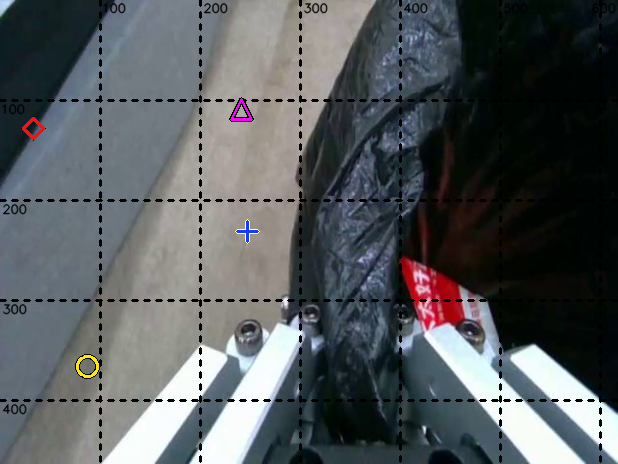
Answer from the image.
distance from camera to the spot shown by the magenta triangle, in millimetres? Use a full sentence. Along the camera's viewing axis, the spot shown by the magenta triangle is 604 millimeters out.
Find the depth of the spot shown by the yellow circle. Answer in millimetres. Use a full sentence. The camera is separated from the spot shown by the yellow circle by 428 millimeters.
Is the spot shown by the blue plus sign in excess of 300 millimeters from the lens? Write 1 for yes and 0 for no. 1
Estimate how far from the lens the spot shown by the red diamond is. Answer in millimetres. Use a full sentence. The distance from the camera to the spot shown by the red diamond comes out to 321 millimeters.
